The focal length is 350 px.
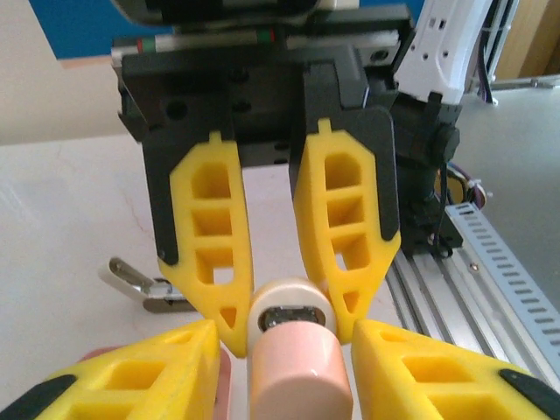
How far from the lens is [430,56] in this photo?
0.328m

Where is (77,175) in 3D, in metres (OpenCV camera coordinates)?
(-0.329, -0.055, 0.553)

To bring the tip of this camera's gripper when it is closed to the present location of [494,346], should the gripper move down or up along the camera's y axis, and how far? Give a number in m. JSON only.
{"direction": "down", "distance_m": 0.088}

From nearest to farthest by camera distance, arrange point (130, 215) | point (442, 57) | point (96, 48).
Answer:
point (442, 57) → point (130, 215) → point (96, 48)

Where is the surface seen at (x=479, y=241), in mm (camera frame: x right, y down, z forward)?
(231, 37, 396)

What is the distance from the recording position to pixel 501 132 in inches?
22.39

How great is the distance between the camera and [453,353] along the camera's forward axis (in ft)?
0.230

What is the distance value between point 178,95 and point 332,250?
0.214 ft

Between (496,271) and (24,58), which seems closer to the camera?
(496,271)

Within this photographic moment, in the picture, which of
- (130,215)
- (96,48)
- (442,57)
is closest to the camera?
(442,57)

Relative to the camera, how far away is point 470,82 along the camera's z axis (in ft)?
2.118

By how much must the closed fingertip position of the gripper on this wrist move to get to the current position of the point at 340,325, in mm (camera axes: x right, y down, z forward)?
(16, -1, 7)

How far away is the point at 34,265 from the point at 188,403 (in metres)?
0.447

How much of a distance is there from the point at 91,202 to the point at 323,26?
1.599 ft

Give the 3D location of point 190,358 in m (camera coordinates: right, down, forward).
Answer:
(-0.019, 0.031, 0.070)

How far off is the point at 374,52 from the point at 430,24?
0.265m

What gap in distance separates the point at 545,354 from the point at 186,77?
14.27 inches

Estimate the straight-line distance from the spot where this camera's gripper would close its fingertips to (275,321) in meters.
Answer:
0.005

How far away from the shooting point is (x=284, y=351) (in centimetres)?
7.4

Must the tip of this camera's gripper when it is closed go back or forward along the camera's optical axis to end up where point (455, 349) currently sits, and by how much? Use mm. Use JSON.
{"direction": "back", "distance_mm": 22}

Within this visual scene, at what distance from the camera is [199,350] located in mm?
75

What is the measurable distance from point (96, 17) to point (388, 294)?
2.056 feet

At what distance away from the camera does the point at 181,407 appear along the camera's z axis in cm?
6.3

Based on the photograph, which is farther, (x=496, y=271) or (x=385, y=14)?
(x=496, y=271)

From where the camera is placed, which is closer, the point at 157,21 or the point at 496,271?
the point at 157,21

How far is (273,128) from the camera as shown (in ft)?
0.436

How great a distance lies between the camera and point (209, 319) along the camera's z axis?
3.53 inches
